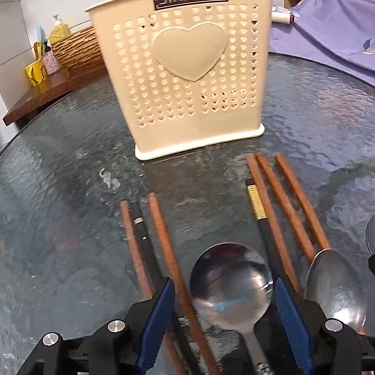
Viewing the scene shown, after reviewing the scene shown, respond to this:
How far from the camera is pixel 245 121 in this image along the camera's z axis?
0.221 m

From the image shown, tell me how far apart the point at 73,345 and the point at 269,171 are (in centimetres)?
17.9

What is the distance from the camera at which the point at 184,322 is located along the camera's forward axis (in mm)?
120

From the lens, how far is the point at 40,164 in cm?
28.8

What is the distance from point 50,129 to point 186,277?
0.369 meters

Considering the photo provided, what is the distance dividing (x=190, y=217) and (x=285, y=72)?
0.351 meters

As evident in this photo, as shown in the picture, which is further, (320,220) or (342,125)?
(342,125)

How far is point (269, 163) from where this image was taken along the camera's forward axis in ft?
0.667

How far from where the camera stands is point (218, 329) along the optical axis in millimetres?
116

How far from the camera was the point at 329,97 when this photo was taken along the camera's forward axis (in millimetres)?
292

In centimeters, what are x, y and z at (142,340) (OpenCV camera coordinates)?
(-1.8, 5.3, 7.0)

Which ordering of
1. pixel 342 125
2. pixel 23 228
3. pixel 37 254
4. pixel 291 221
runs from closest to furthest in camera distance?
1. pixel 291 221
2. pixel 37 254
3. pixel 23 228
4. pixel 342 125

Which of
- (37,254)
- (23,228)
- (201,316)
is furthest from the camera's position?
(23,228)

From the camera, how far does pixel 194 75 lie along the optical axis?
179mm

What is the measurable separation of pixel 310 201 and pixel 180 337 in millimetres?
137

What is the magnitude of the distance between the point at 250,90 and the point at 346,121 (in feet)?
0.495

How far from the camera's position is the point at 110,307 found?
0.137 metres

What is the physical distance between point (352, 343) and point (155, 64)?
203mm

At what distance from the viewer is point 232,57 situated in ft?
0.563

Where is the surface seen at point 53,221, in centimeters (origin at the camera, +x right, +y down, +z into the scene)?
(-13.2, 2.8, 20.3)

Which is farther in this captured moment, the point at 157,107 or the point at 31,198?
the point at 31,198

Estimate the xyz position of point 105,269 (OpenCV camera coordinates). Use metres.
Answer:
(-0.061, 0.056, 0.158)

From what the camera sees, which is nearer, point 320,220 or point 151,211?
point 320,220
